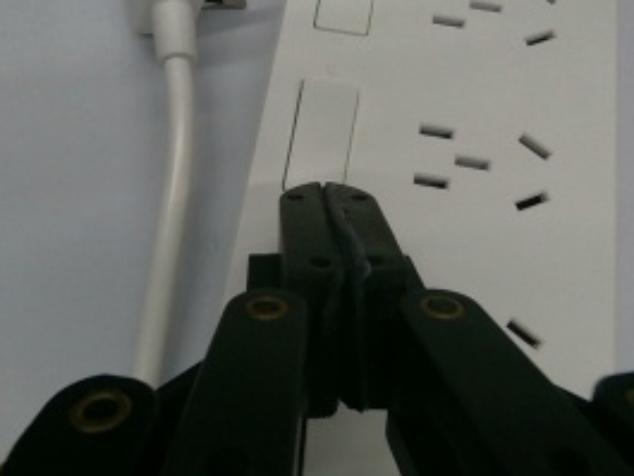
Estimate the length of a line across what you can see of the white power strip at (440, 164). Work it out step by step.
True size ≈ 8.7 cm
Edges: (253, 163), (614, 166)
Size in pixels = √((614 − 253)² + (166 − 163)²) = 361 px
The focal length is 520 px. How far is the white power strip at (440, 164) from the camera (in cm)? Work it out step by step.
Depth = focal length × true size / size in pixels = 520 × 8.7 / 361 = 12.5 cm
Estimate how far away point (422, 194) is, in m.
0.121
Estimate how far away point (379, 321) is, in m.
0.079
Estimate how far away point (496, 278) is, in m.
0.116
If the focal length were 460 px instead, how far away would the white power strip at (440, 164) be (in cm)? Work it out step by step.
Depth = focal length × true size / size in pixels = 460 × 8.7 / 361 = 11.1 cm
